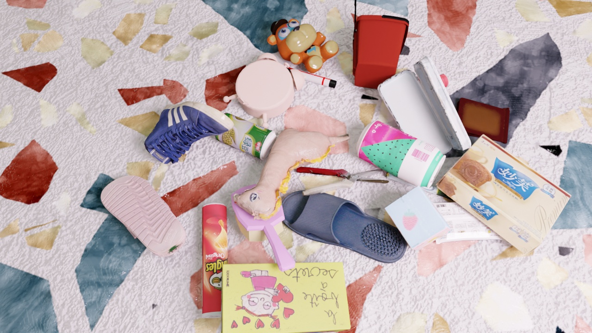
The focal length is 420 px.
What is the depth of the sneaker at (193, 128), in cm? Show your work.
Edge pixels: (147, 150), (215, 108)
Physical span across the line of sight ~ 16.6 cm
Apparent span = sqrt((215 - 147)**2 + (150 - 108)**2) = 80 px
Depth = focal length * physical span / apparent span = 420 * 16.6 / 80 = 87.2 cm
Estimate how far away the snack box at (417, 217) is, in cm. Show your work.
Edge pixels: (401, 196), (432, 241)
Physical span across the line of sight ~ 10.4 cm
Apparent span = sqrt((432 - 401)**2 + (241 - 196)**2) = 55 px
Depth = focal length * physical span / apparent span = 420 * 10.4 / 55 = 79.4 cm
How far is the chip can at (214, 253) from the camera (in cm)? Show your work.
Edge pixels: (214, 203), (214, 316)
Physical span across the line of sight ~ 22.1 cm
Apparent span = 316 - 203 = 113 px
Depth = focal length * physical span / apparent span = 420 * 22.1 / 113 = 82.1 cm
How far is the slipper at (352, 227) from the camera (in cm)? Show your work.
Edge pixels: (282, 205), (407, 244)
Physical span across the line of sight ~ 25.6 cm
Apparent span = sqrt((407 - 282)**2 + (244 - 205)**2) = 131 px
Depth = focal length * physical span / apparent span = 420 * 25.6 / 131 = 82.1 cm
